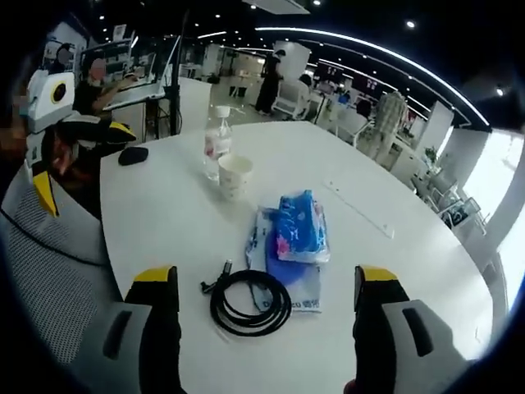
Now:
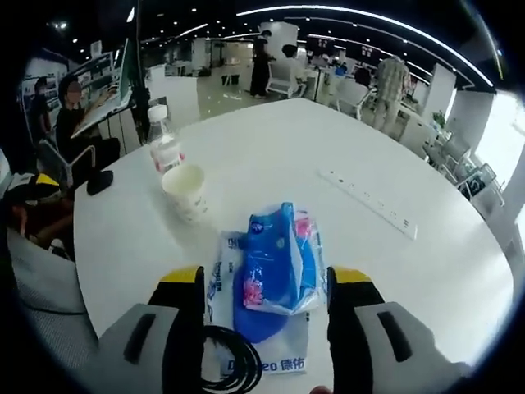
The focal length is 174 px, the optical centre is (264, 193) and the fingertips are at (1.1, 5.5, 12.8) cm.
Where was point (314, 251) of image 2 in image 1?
[322, 227]
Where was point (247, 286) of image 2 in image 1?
[279, 241]
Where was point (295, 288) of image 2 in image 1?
[315, 240]
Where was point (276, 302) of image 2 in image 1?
[302, 250]
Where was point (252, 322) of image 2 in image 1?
[281, 269]
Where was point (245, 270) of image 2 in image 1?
[276, 233]
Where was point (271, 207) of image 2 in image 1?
[295, 192]
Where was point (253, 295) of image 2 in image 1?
[284, 247]
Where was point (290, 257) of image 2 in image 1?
[311, 222]
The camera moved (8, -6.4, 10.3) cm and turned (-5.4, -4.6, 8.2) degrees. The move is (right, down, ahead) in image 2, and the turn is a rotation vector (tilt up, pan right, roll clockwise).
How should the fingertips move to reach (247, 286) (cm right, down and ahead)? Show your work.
In image 1: (279, 241)
Lens distortion: too large to triangulate
Depth ≈ 18.7 cm
Right of the camera ≈ -2.1 cm
Down from the camera ≈ 11.2 cm
From the fingertips = (right, down, depth) − fingertips = (-2.1, 11.2, 18.7) − (1.1, 5.5, 12.8) = (-3.2, 5.7, 5.9) cm
Between the fingers? no
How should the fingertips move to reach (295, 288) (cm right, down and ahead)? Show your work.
In image 1: (315, 240)
Lens distortion: too large to triangulate
Depth ≈ 16.1 cm
Right of the camera ≈ 3.2 cm
Down from the camera ≈ 9.9 cm
From the fingertips = (right, down, depth) − fingertips = (3.2, 9.9, 16.1) − (1.1, 5.5, 12.8) = (2.1, 4.4, 3.3) cm
Between the fingers? no
